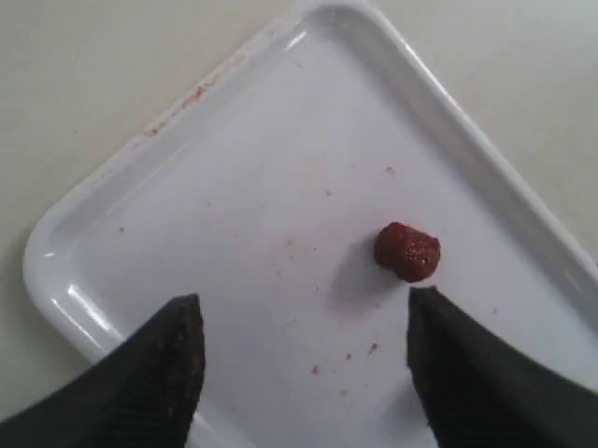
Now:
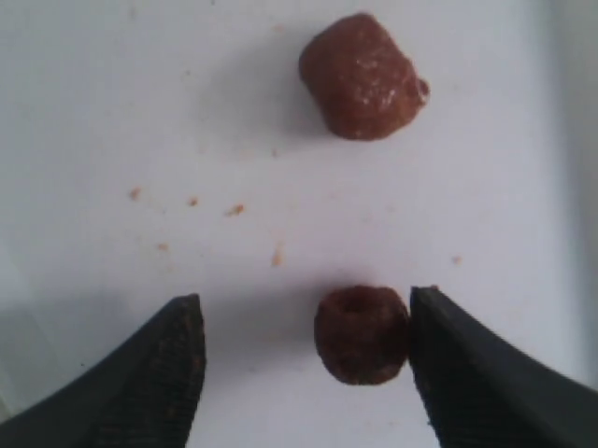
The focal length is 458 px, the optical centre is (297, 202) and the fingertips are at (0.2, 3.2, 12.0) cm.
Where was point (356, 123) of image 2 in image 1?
[407, 269]
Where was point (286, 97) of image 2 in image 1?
[370, 273]
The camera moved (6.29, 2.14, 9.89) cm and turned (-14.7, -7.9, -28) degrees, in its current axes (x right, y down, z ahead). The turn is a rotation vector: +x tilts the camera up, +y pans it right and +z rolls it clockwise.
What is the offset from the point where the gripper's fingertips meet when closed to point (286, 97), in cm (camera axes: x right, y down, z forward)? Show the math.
Match in image 1: (370, 273)
Lens distortion: small
Corrected for the turn = (370, 273) rotated by (14.7, 7.9, 28) degrees = (418, 201)
Parallax in x = 418 − 286 = 132 px
Pixels from centre = 418 − 297 = 121 px
Depth = (focal length × move right − pixels from centre × move ahead) ÷ parallax = (458 × 6.29 − 121 × 9.89) ÷ 132 = (2880.82 − 1196.69) ÷ 132 = 1684.13 ÷ 132 = 12.8 cm
Right of the camera = (x − centre x) × depth ÷ focal length = (286 − 297) × 12.8 ÷ 458 = -0.3 cm
Down from the camera = (y − centre y) × depth ÷ focal length = (97 − 202) × 12.8 ÷ 458 = -2.9 cm
From the fingertips = (right, down, depth) − fingertips = (-0.3, -2.9, 12.8) − (0.2, 3.2, 12.0) = (-0.5, -6.1, 0.8) cm
Would closing now pinch that exact spot? no
